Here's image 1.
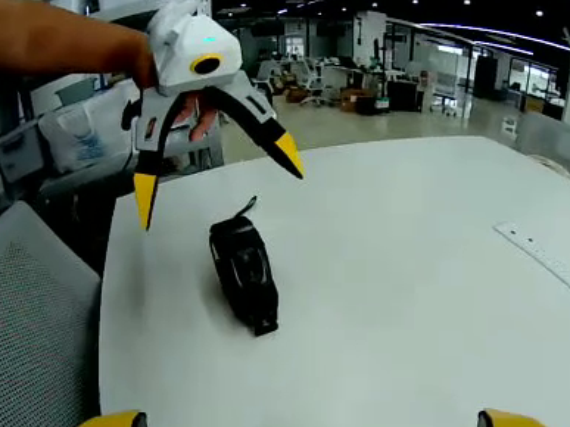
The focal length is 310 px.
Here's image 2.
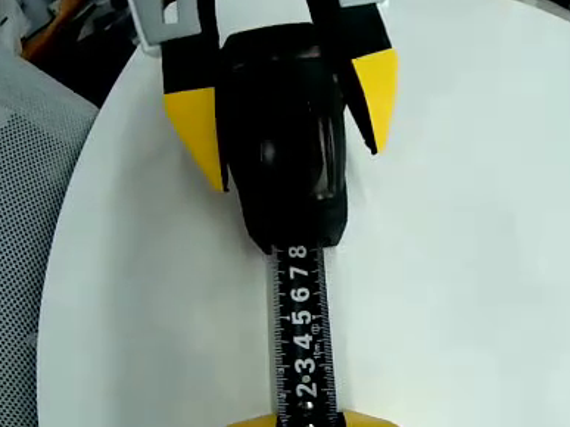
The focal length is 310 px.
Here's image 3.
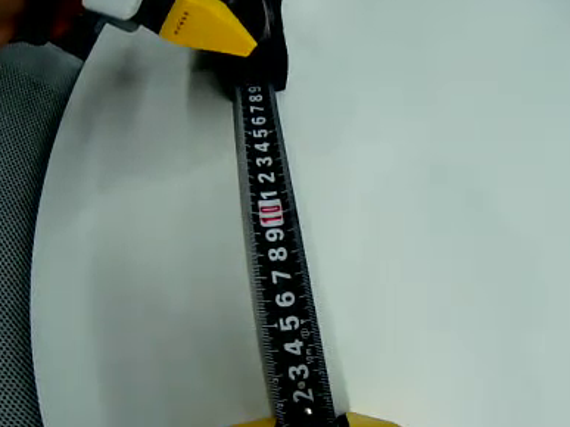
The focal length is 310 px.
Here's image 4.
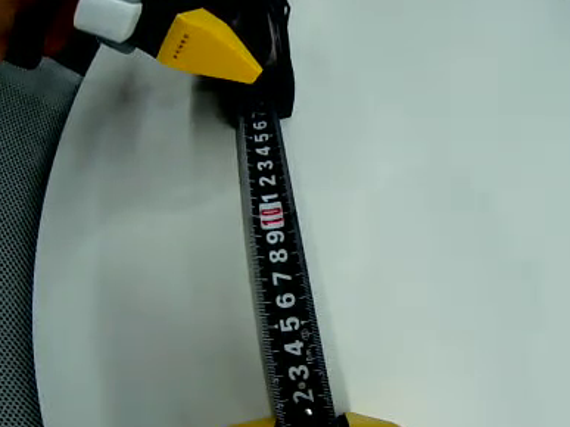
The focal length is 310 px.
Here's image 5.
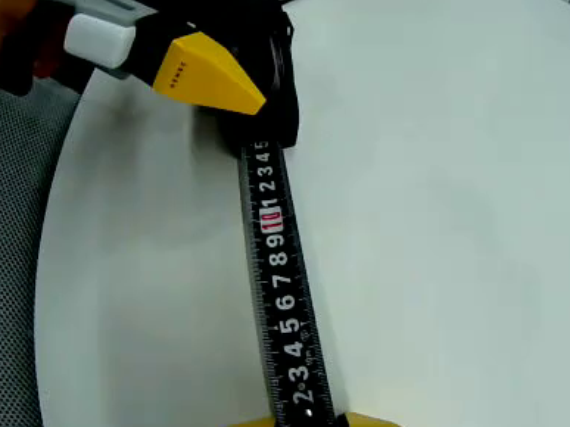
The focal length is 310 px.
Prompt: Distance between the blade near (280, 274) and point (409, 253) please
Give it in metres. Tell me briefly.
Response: About 0.064 m, straight-line.

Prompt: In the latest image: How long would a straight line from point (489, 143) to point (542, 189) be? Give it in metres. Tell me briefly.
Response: Close to 0.047 m.

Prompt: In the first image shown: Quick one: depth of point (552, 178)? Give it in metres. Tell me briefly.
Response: 0.649 m or so.

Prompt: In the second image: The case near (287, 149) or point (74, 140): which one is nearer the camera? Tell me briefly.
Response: the case near (287, 149)

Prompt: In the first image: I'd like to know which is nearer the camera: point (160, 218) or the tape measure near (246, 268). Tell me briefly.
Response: The tape measure near (246, 268) sits closer.

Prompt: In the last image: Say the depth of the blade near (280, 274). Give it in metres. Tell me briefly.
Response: Maybe 0.128 m.

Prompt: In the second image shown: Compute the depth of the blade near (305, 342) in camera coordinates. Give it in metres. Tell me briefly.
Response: That's 0.117 m.

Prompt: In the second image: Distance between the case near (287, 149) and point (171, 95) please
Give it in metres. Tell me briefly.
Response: Looks like 0.053 m.

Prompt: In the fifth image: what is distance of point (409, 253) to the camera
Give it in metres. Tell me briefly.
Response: Looks like 0.142 m.

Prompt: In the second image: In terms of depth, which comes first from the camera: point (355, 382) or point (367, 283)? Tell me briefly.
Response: Should be point (355, 382).

